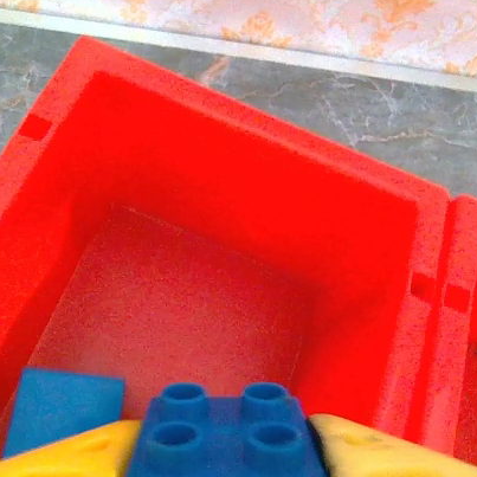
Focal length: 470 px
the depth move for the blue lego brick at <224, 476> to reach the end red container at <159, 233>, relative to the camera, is farther
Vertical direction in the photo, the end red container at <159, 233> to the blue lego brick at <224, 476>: down.
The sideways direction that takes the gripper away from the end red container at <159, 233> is right.
